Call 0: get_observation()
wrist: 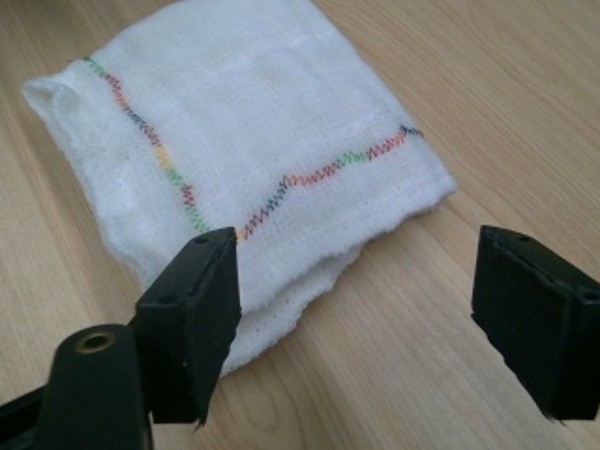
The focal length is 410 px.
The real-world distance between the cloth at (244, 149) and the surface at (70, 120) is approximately 7 cm.
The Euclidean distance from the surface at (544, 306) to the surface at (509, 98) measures 19 cm.
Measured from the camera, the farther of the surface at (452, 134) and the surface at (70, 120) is the surface at (452, 134).
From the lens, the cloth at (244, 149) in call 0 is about 16 cm away.
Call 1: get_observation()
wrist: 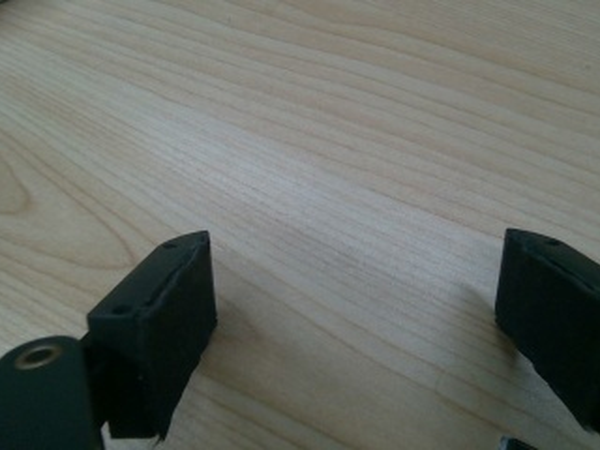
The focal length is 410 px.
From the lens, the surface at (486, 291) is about 11 cm away.
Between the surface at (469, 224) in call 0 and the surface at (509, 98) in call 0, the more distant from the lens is the surface at (509, 98) in call 0.
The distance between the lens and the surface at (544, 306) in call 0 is 7 cm.
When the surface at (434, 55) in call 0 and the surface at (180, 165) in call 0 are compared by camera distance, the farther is the surface at (434, 55) in call 0.
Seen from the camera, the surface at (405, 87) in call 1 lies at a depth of 14 cm.
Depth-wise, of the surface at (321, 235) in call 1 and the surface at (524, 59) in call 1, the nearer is the surface at (321, 235) in call 1.
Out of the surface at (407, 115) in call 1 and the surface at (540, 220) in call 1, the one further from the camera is the surface at (407, 115) in call 1.
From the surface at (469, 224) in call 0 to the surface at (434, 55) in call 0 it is 11 cm.
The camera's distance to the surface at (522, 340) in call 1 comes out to 8 cm.
